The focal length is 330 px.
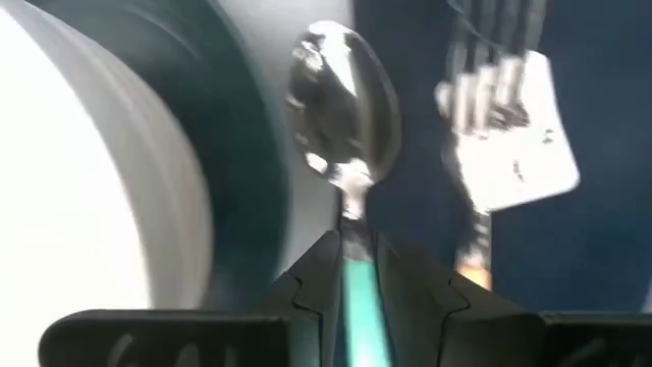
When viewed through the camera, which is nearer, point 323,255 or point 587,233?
point 323,255

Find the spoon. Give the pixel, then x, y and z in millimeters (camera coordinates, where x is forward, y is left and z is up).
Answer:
[341,133], at (117, -5, 18)

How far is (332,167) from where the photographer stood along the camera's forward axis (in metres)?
0.122

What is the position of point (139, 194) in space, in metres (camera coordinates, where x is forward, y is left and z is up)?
(0.073, 0.042, -0.002)

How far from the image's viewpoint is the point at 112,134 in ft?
0.232

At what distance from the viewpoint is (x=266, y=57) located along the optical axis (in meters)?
0.136

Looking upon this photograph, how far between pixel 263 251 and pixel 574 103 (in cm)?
13.5

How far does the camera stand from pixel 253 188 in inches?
5.62

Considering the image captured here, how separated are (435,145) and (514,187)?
0.109 feet

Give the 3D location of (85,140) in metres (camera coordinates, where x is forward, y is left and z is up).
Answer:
(0.068, 0.050, 0.009)

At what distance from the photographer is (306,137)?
12.3 cm

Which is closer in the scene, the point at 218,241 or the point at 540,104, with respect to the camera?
the point at 540,104

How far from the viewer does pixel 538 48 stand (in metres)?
0.115

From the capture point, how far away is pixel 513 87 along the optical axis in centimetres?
11.9

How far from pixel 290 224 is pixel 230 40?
0.267ft

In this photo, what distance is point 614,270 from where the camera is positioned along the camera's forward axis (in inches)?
4.71

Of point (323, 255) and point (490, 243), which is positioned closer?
point (323, 255)

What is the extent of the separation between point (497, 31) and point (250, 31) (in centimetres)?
9.4
